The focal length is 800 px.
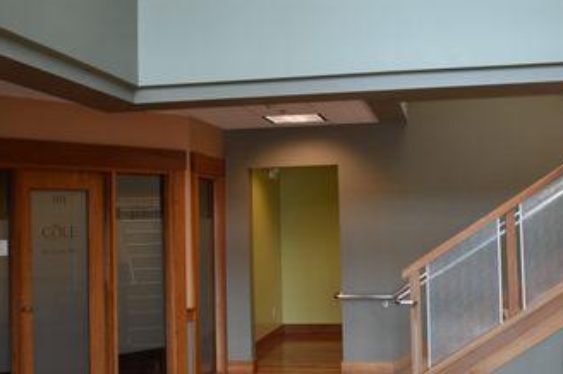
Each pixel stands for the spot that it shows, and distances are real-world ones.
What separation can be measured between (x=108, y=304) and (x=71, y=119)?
1732 mm

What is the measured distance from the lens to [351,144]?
9081 mm

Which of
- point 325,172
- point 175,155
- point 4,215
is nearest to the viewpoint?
point 4,215

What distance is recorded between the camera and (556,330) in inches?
267

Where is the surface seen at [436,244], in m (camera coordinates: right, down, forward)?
(1.72, 0.64, 8.92)

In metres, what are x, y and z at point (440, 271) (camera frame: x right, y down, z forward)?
(1.42, 0.76, 7.19)

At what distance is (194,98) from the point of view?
5.41 m

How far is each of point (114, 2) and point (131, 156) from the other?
2.71 metres

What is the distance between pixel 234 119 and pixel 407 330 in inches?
119

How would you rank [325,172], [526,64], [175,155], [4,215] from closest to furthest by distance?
[526,64] < [4,215] < [175,155] < [325,172]

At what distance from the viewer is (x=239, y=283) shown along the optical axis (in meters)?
9.17

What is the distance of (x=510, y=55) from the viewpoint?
4.97 meters

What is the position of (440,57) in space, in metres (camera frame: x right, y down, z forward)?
(1.00, -0.81, 5.02)

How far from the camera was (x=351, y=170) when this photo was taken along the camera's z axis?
9.10 meters

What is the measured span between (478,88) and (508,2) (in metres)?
0.57

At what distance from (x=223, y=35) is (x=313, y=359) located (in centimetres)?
562

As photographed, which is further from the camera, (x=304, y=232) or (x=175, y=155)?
(x=304, y=232)

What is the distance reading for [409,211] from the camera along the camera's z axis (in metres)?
9.01

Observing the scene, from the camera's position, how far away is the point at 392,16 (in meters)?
5.06

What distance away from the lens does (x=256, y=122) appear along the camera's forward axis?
8564 millimetres

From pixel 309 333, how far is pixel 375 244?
112 inches

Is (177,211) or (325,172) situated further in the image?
(325,172)

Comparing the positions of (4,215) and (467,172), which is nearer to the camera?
(4,215)
